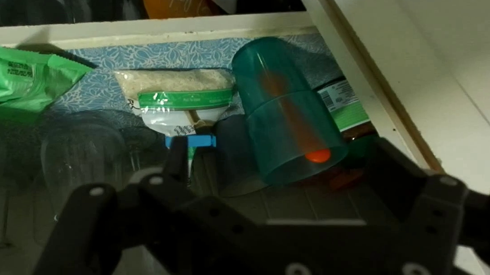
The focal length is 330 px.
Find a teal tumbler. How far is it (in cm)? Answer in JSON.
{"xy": [298, 144], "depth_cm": 28.6}
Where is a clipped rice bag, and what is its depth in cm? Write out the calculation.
Pixel: (180, 99)
Edges: (127, 103), (230, 102)
Apparent span = √((230 - 127)² + (103 - 102)²) = 103 px
Physical span ≈ 11.3 cm
Distance = focal length · physical span / apparent span = 330 · 11.3 / 103 = 36.2 cm
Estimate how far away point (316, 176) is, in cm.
56.9
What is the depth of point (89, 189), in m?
0.11
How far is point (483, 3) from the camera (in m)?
0.21
